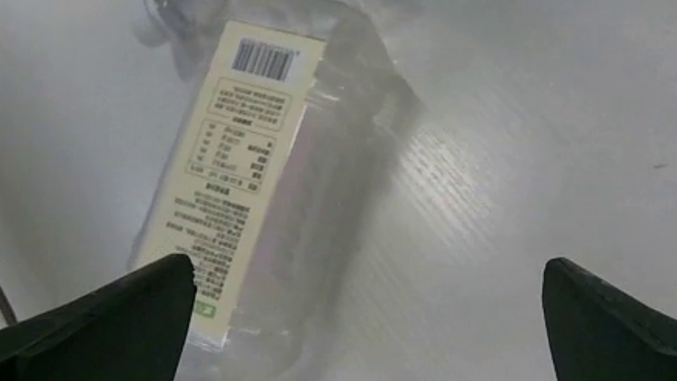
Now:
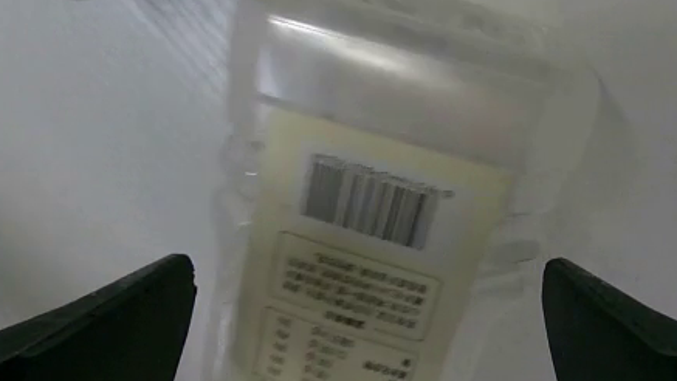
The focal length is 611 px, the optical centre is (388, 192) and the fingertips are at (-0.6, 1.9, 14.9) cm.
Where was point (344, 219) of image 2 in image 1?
[250, 69]
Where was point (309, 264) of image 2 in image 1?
[230, 92]
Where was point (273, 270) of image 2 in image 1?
[212, 98]
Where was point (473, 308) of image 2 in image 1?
[306, 114]
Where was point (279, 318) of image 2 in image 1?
[209, 124]
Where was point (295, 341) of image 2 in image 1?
[214, 137]
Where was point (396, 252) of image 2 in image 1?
[271, 83]
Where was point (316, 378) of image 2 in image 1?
[221, 159]
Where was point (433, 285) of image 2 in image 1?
[287, 99]
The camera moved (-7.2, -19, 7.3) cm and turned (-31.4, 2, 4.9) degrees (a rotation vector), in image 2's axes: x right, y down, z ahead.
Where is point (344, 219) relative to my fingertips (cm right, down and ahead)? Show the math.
In image 1: (250, 69)
Lens distortion: small
Corrected for the turn = (250, 69) rotated by (31.4, -2, -4.9) degrees = (146, -357)
Parallax in y = -357 - 219 = -576 px
Pixels from centre = -357 - 192 = -549 px
Depth = (focal length × move down - pixels from centre × move ahead) / parallax = (611 × (-19) - (-549) × 7.3) / (-576) = (-11609 - (-4007.7)) / (-576) = -7601.3 / (-576) = 13.2 cm
Right of the camera = (x - centre x) × depth / focal length = (344 - 388) × 13.2 / 611 = -1.0 cm
Down from the camera = (y - centre y) × depth / focal length = (219 - 192) × 13.2 / 611 = 0.6 cm
Offset = (right, down, depth) - fingertips = (-1.0, 0.6, 13.2) - (-0.6, 1.9, 14.9) = (-0.4, -1.3, -1.7) cm
Would closing now pinch that exact spot? no
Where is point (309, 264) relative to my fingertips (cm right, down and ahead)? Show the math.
In image 1: (230, 92)
Lens distortion: small
Corrected for the turn = (230, 92) rotated by (31.4, -2, -4.9) degrees = (128, -315)
Parallax in y = -315 - 264 = -579 px
Pixels from centre = -315 - 192 = -507 px
Depth = (focal length × move down - pixels from centre × move ahead) / parallax = (611 × (-19) - (-507) × 7.3) / (-579) = (-11609 - (-3701.1)) / (-579) = -7907.9 / (-579) = 13.7 cm
Right of the camera = (x - centre x) × depth / focal length = (309 - 388) × 13.7 / 611 = -1.8 cm
Down from the camera = (y - centre y) × depth / focal length = (264 - 192) × 13.7 / 611 = 1.6 cm
Offset = (right, down, depth) - fingertips = (-1.8, 1.6, 13.7) - (-0.6, 1.9, 14.9) = (-1.2, -0.3, -1.2) cm
Would closing now pinch that exact spot? maybe
